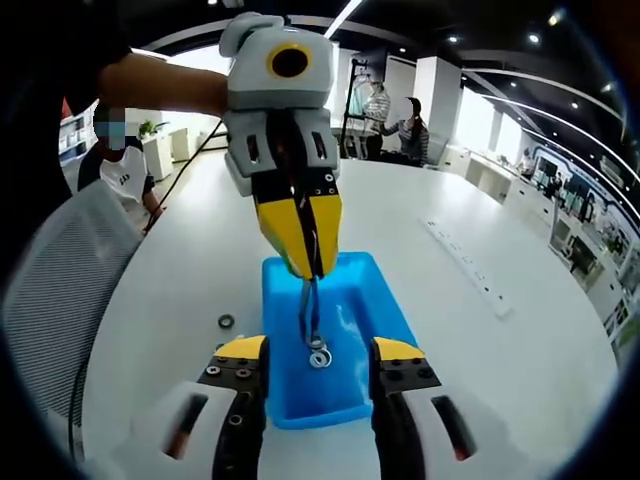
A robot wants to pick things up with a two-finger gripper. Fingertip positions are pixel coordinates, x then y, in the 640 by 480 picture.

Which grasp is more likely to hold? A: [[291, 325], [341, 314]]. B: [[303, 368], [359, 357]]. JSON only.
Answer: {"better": "A", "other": "misses"}

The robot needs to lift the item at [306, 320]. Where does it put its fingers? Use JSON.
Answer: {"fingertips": [[288, 315], [333, 303]]}

